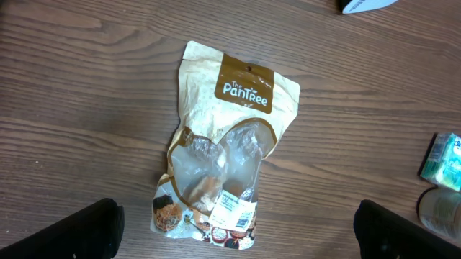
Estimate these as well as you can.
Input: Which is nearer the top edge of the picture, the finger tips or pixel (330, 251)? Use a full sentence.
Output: The finger tips are nearer the top of the picture than pixel (330, 251).
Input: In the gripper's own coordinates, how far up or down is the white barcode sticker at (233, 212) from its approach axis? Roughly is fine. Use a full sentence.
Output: The up/down offset of the white barcode sticker at (233, 212) from the tool axis, in the gripper's frame, is 0.13 m down.
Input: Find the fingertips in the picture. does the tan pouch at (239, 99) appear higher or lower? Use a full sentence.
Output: The tan pouch at (239, 99) is higher in the picture.
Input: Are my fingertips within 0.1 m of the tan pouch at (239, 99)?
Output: Nope.
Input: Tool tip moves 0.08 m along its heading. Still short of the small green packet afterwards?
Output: Yep.
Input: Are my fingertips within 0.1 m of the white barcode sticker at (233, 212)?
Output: Nope.
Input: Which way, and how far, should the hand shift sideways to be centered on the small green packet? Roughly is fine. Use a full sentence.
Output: Lining my fingers up with the small green packet takes a sideways move of 0.31 m to the right.
